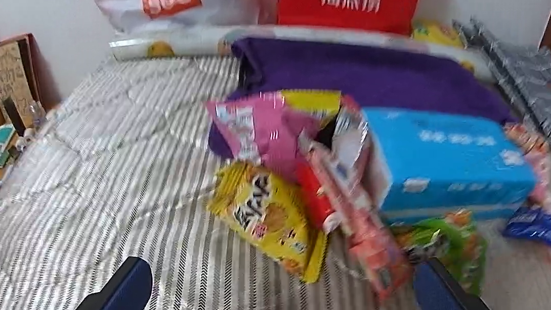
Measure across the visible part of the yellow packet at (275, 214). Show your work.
Physical size ≈ 4.7 cm
Endpoints: (253, 246), (295, 186)
Size in pixels = √((295 − 253)² + (246 − 186)²) = 73 px
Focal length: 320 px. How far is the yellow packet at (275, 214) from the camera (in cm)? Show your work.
Depth = focal length × physical size ÷ size in pixels = 320 × 4.7 ÷ 73 = 20.6 cm
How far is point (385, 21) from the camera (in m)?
0.459
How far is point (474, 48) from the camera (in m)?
0.489
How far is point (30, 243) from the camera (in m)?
0.189
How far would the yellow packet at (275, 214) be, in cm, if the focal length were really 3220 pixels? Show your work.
Depth = focal length × physical size ÷ size in pixels = 3220 × 4.7 ÷ 73 = 207.3 cm
